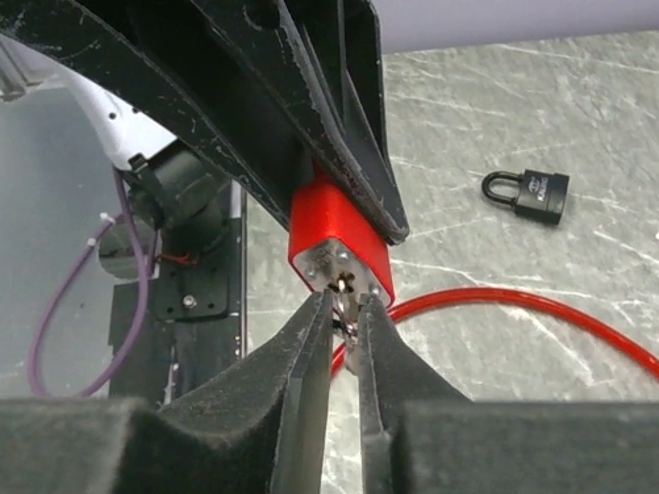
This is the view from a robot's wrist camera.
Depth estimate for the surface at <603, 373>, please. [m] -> Looks like 0.504 metres.
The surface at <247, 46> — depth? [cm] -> Approximately 14.2 centimetres.
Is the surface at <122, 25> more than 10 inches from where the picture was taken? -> no
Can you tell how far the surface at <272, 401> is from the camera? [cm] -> I'd estimate 8.0 centimetres.
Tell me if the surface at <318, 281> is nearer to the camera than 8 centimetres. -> no
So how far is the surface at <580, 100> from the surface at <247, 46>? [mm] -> Just about 649 millimetres.
